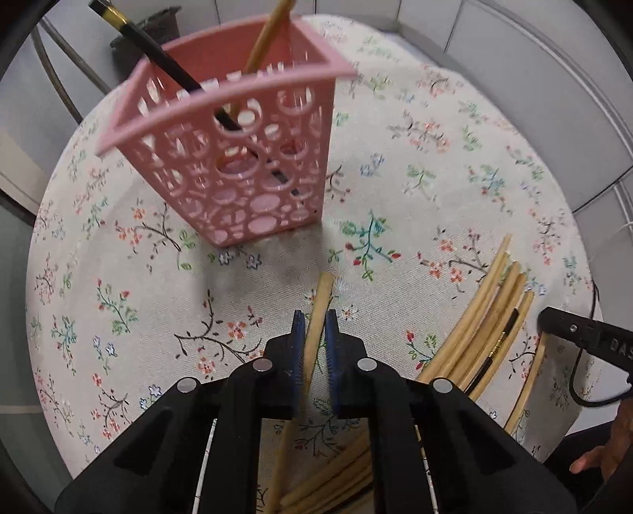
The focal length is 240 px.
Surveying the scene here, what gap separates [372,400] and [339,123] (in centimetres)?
18.6

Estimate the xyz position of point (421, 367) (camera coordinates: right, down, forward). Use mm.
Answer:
(60, 62, 120)

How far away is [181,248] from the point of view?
139mm

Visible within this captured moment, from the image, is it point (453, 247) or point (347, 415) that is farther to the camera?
point (453, 247)

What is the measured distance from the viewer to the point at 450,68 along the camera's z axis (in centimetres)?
22.5

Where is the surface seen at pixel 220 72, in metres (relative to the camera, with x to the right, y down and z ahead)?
(-0.048, -0.093, 0.088)

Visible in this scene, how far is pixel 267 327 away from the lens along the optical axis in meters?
0.126

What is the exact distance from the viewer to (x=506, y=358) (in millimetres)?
119

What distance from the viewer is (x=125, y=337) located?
118mm

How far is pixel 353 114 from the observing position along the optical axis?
17.7 centimetres

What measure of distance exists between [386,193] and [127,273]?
0.186 meters

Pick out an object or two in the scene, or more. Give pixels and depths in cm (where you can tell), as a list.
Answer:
- pink perforated plastic basket (241,158)
- loose pale bamboo chopstick (317,316): 12.7 cm

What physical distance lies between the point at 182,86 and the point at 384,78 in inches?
7.97

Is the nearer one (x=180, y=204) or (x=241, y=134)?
(x=241, y=134)

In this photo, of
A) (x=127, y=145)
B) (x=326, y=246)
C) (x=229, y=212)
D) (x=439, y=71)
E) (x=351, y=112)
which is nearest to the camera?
(x=127, y=145)

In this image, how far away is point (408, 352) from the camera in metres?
0.122

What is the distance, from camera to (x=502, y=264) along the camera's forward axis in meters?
0.137

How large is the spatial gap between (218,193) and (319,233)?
0.068 m
